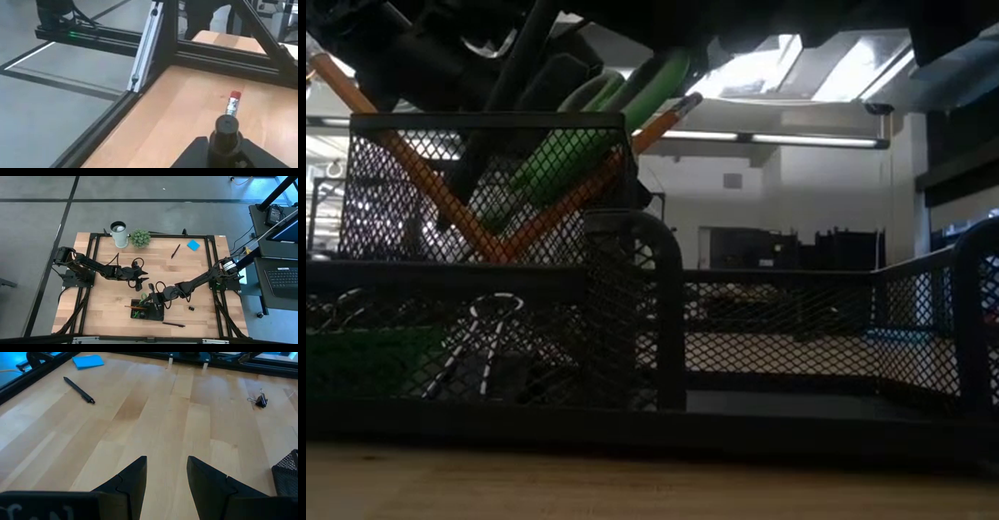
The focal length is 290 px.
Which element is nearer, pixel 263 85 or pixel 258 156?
pixel 258 156

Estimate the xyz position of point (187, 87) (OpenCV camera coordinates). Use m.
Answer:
(0.064, 0.007, 0.465)

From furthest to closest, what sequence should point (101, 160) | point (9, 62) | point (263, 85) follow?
point (9, 62)
point (263, 85)
point (101, 160)

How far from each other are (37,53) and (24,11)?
1.081m

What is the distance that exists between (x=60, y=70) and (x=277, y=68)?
1829mm

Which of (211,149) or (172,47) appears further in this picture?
(172,47)

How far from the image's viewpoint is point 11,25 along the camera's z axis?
2.863 metres

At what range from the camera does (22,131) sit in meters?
1.567

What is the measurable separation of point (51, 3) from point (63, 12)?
0.085 feet

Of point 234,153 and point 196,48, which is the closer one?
point 234,153

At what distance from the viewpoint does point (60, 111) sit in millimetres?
1696

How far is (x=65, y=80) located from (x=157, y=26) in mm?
1606

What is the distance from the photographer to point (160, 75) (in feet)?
1.651

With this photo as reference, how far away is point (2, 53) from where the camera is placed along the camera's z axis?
2.356 metres

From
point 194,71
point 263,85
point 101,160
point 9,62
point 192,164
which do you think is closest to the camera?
point 192,164

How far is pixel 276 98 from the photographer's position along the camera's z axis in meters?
0.423

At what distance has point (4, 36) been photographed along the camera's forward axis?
2.653 meters

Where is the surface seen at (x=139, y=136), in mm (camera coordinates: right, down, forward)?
(-11, 66, 369)

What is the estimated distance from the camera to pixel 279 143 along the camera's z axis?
1.109 feet

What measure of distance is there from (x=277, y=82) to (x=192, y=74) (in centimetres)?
14.5

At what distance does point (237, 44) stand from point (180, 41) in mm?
131

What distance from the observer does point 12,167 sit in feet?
4.418

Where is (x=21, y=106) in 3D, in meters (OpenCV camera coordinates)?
(-0.701, 0.133, 1.749)
